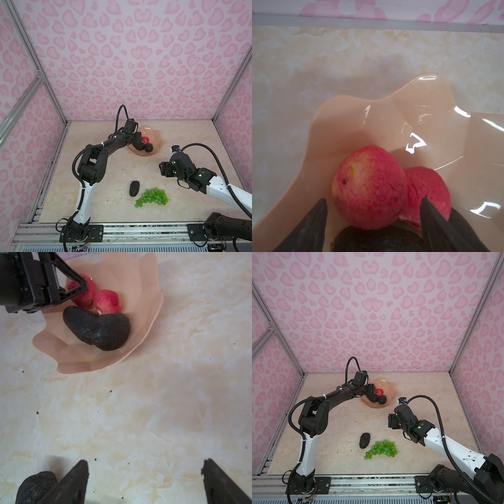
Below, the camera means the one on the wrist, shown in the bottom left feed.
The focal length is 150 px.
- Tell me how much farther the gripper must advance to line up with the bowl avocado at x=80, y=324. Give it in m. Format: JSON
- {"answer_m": 0.223}
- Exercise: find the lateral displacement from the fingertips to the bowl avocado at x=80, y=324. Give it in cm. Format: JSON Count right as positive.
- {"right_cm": -11.1}
